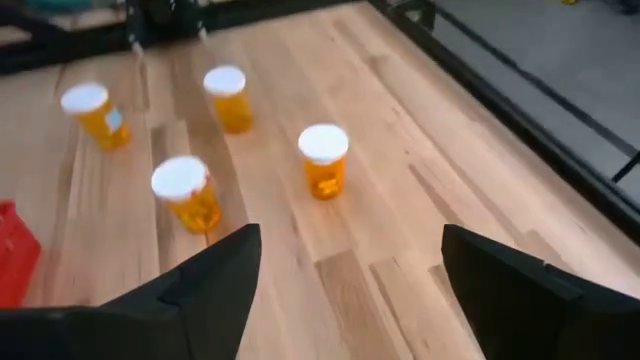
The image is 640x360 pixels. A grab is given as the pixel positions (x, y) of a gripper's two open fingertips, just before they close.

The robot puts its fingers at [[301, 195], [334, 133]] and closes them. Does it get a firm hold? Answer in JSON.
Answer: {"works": true}

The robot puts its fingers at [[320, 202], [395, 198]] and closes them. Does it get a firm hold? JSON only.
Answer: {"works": false, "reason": "misses"}

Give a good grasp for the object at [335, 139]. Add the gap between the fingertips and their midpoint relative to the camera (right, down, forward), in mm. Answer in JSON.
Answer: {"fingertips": [[290, 165], [358, 161]], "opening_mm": 67, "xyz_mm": [-1, -17, 315]}

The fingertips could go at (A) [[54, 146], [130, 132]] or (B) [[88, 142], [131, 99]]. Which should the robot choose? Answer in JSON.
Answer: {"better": "B", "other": "misses"}

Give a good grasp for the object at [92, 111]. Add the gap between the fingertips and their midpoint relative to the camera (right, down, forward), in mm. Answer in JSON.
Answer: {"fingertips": [[69, 131], [127, 104]], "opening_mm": 66, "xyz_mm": [-261, -73, 370]}

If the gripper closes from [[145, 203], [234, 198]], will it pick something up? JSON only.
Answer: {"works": true}

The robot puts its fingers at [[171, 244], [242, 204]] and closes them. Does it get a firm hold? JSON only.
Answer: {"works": false, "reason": "misses"}

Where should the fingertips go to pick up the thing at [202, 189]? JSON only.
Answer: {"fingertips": [[156, 215], [224, 179]]}

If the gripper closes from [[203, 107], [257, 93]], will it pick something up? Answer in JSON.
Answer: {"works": true}

